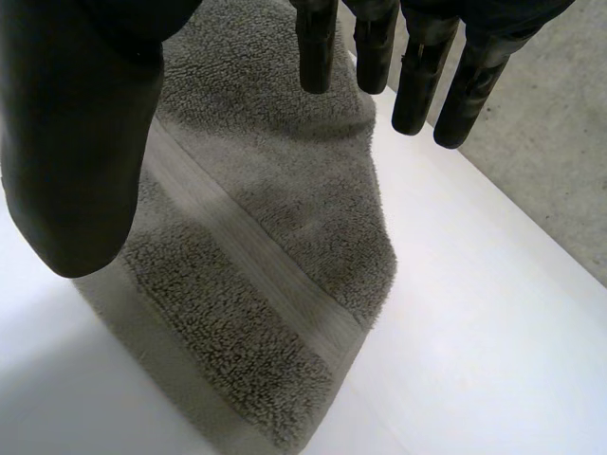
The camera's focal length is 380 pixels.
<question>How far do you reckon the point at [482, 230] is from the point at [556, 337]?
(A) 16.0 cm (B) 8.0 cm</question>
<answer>(A) 16.0 cm</answer>
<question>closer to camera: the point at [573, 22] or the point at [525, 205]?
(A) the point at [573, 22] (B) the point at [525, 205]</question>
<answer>(A) the point at [573, 22]</answer>
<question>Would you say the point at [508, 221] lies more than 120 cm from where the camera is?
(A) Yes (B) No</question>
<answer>(B) No</answer>
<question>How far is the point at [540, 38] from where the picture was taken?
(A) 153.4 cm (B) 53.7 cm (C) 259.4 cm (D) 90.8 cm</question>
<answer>(B) 53.7 cm</answer>
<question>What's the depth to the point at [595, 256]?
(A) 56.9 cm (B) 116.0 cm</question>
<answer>(A) 56.9 cm</answer>
